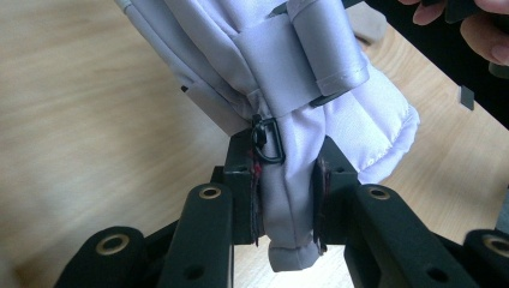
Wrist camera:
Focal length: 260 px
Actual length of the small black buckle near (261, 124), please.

About 1.6 cm.

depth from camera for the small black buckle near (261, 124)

About 8.4 cm.

